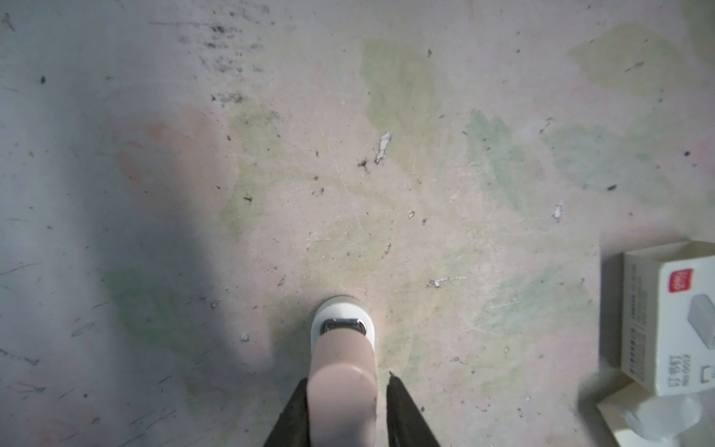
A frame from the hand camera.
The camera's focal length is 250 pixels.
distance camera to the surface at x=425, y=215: 10.5 cm
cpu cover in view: no
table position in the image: x=464, y=116
